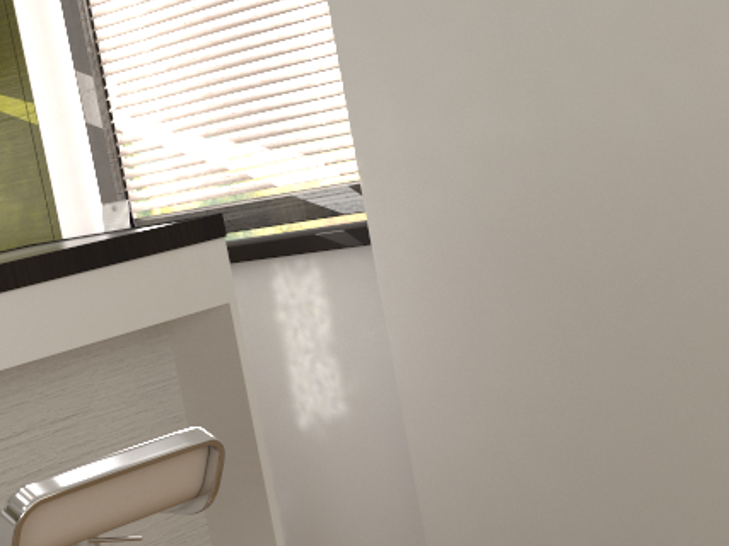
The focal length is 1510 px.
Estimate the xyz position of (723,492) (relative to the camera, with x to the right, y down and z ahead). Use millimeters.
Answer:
(751, 465, 3281)

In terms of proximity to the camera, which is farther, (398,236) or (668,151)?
(398,236)

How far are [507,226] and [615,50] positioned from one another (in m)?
0.46

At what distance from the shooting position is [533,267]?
3.46 metres

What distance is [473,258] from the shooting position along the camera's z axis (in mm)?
3550

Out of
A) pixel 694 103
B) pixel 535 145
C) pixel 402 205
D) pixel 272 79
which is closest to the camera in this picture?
pixel 694 103

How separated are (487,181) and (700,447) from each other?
748mm

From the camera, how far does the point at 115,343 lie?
3.30 meters

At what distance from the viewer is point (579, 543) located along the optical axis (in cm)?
352

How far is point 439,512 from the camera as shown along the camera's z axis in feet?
12.3

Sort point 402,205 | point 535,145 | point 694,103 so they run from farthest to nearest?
point 402,205 > point 535,145 > point 694,103

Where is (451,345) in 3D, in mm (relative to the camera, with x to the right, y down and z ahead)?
(204, 173, 3633)

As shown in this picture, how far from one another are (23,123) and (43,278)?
1.80 meters

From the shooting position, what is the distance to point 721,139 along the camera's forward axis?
10.3 feet

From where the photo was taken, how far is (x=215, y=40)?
432cm

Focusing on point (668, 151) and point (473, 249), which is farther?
point (473, 249)

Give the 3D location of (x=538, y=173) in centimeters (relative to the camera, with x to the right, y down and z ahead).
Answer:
(38, -22, 341)

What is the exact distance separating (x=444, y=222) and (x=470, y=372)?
1.18ft

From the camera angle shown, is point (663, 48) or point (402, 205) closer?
point (663, 48)

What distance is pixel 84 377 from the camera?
10.5 feet

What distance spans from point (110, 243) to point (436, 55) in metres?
0.93

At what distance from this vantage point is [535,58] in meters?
3.37

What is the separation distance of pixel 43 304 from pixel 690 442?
1407 millimetres
